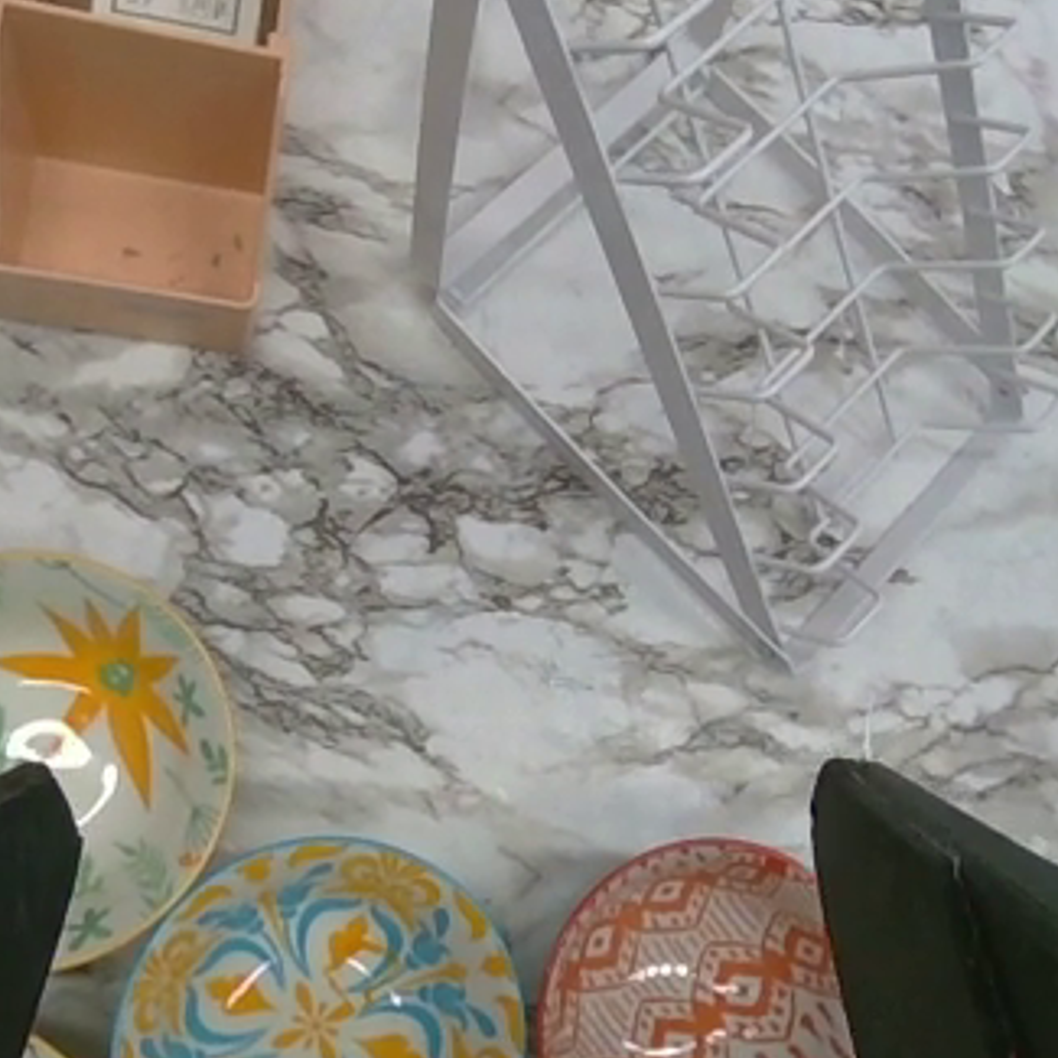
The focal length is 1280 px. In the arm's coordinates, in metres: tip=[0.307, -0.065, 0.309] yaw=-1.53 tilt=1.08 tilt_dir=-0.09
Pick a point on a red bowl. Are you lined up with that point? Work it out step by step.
Red bowl: at (704, 1027)
Going straight down, the gripper lands at: (277, 843)
Gap right in the picture ≈ 0.154 m
Gap up in the picture ≈ -0.061 m
Picture right, in the arm's axes = (cos(yaw), sin(yaw)) = (cos(-1.53), sin(-1.53)) = (0.041, -0.999)
Picture up, in the arm's axes = (-sin(yaw), cos(yaw)) = (0.999, 0.041)
Move = gap right · picture right + gap up · picture up = 0.154 · (0.041, -0.999) + (-0.061) · (0.999, 0.041) = (-0.055, -0.156) m
Target = tip + move = (0.307, -0.065) + (-0.055, -0.156) = (0.252, -0.221) m
Distance to move = √((-0.055)² + (-0.156)²) = 0.165 m
Lined up (within 0.02 m)? 0.165 ≥ 0.02, so no
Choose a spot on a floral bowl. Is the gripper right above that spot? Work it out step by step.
Floral bowl: at (320, 1046)
Going straight down, the gripper lands at: (277, 843)
Gap right in the picture ≈ 0.019 m
Gap up in the picture ≈ -0.064 m
Picture right, in the arm's axes = (cos(yaw), sin(yaw)) = (cos(-1.53), sin(-1.53)) = (0.041, -0.999)
Picture up, in the arm's axes = (-sin(yaw), cos(yaw)) = (0.999, 0.041)
Move = gap right · picture right + gap up · picture up = 0.019 · (0.041, -0.999) + (-0.064) · (0.999, 0.041) = (-0.063, -0.022) m
Target = tip + move = (0.307, -0.065) + (-0.063, -0.022) = (0.244, -0.087) m
Distance to move = √((-0.063)² + (-0.022)²) = 0.067 m
Lined up (within 0.02 m)? 0.067 ≥ 0.02, so no
